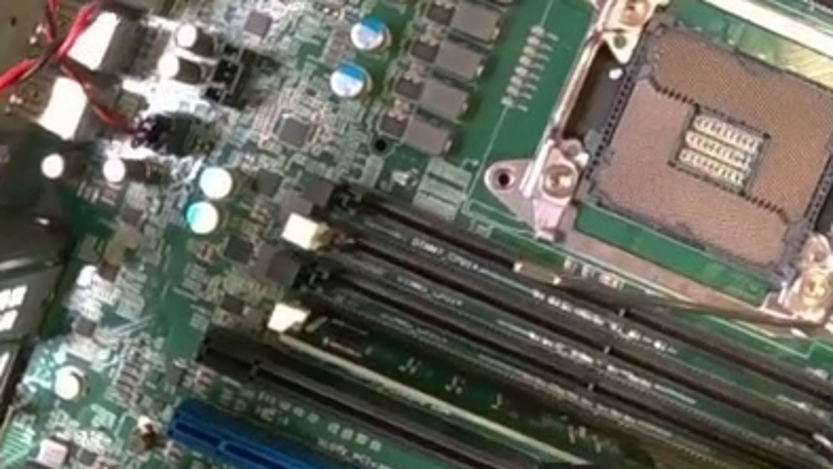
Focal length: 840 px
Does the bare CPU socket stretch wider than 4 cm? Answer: Yes
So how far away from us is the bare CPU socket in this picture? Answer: Somewhere near 21.3 cm.
